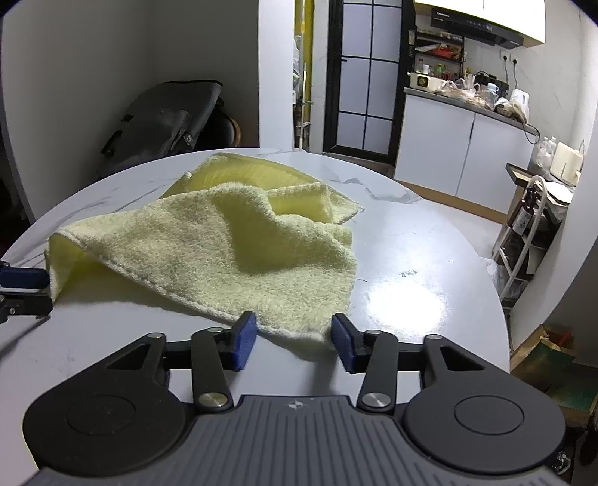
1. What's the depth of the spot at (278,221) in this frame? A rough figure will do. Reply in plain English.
Somewhere near 0.2 m.
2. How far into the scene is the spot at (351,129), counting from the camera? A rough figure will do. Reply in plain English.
About 2.1 m.
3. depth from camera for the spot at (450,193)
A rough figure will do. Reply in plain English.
About 1.6 m from the camera.
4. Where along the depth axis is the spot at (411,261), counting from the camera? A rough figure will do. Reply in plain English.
The camera is 0.2 m from the spot at (411,261).
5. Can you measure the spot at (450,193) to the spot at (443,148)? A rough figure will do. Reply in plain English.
Roughly 0.3 m.
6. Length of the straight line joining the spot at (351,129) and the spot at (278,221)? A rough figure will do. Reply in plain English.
~2.2 m
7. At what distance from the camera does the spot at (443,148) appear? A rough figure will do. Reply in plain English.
Depth: 1.5 m.
